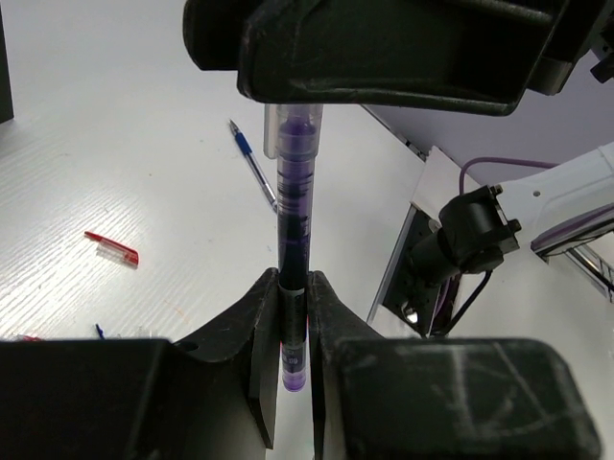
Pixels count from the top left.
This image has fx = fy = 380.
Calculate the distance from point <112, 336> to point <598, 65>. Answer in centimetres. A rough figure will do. Looks like 37 cm.
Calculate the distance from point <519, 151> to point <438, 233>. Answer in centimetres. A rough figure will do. Looks like 33 cm.
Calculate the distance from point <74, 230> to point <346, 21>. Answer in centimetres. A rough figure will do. Looks like 33 cm.
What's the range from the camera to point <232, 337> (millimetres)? 81 mm from the camera.
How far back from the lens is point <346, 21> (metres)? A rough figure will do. I'd say 0.07 m.
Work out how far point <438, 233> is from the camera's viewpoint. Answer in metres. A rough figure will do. It's 0.47 m away.
